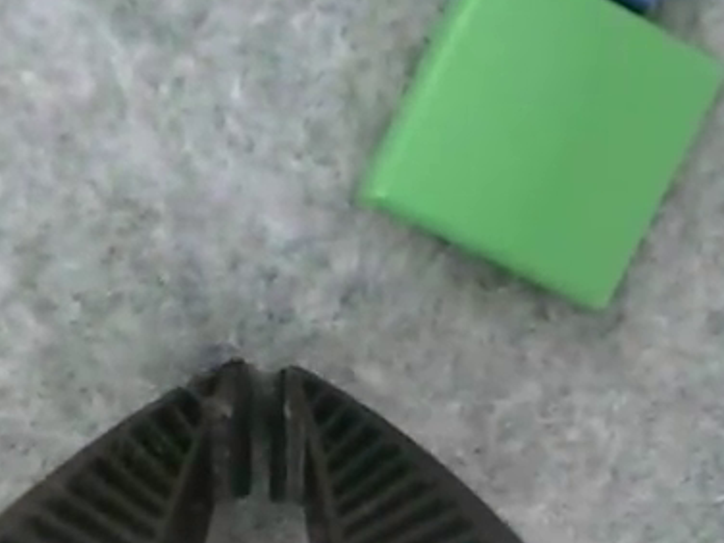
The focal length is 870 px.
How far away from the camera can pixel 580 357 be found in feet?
0.432

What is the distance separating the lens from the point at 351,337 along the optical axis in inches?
4.77

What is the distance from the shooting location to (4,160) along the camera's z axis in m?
0.103

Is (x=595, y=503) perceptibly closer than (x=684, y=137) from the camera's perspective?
No

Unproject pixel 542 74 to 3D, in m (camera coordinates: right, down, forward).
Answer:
(0.022, -0.025, 0.111)

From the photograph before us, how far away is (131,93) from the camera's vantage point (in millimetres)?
106

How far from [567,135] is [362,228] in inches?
1.13

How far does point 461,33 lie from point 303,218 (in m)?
0.031

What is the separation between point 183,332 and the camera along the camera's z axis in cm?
11.5

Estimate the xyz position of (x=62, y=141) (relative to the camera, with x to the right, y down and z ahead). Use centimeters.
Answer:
(-3.7, -1.6, 10.5)

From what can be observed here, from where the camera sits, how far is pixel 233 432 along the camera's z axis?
0.110m

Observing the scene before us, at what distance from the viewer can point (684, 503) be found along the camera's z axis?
142mm

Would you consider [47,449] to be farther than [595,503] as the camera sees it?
No

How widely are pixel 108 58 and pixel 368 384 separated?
0.056m

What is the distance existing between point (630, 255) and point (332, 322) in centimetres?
4.0

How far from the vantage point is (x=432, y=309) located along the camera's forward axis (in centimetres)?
12.3

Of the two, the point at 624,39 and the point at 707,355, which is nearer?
the point at 624,39
